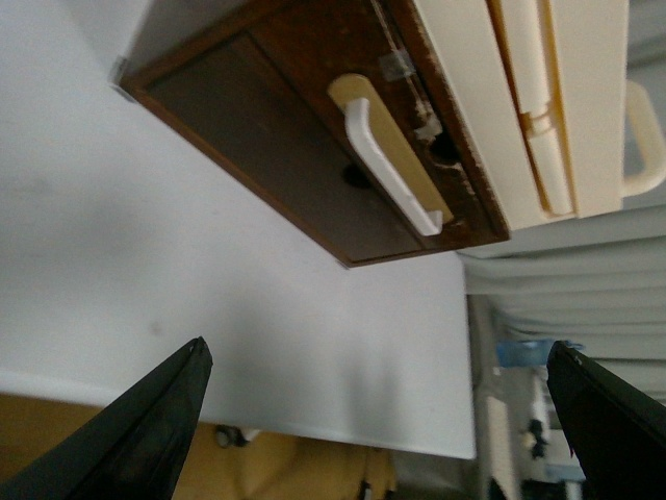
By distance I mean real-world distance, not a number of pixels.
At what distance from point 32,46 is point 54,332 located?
0.590ft

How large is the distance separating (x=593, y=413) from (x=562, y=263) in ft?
3.29

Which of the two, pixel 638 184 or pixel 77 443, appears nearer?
pixel 77 443

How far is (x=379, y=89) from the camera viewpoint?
278 mm

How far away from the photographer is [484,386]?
111.9cm

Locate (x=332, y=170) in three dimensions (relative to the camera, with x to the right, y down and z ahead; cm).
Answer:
(0.0, -7.5, 36.4)

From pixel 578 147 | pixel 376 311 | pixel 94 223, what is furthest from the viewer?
pixel 376 311

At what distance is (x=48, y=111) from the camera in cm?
26.1

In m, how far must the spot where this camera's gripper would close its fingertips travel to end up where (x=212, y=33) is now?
0.23

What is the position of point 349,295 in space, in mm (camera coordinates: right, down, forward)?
(22, 52, 554)

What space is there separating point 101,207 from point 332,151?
0.18 metres

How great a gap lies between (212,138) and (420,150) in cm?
17.0

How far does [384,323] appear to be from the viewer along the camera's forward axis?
2.089 feet

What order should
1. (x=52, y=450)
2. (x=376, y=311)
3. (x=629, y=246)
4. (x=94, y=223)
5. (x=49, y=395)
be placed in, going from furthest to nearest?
(x=629, y=246) > (x=376, y=311) > (x=94, y=223) > (x=49, y=395) > (x=52, y=450)

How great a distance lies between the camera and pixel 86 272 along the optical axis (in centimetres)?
26.8

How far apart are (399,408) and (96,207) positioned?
51.4 cm

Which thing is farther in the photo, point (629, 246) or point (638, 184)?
point (629, 246)

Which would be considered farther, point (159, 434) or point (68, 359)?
point (68, 359)

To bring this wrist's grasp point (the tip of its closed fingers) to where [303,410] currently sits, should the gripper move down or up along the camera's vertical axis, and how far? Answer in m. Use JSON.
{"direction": "down", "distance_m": 0.142}

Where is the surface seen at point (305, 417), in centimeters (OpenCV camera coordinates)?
(-2.9, 17.0, 43.8)

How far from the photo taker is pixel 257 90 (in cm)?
28.8

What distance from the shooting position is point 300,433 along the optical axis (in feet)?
1.40

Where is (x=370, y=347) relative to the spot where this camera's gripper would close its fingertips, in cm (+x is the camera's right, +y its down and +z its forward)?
(4.5, 10.7, 48.4)

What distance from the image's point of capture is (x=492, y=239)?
445 millimetres

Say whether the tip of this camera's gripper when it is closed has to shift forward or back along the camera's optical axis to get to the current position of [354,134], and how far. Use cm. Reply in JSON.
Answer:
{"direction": "forward", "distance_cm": 18.0}

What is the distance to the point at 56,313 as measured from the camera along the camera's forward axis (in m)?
0.25

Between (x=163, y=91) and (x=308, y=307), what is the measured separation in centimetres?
26.5
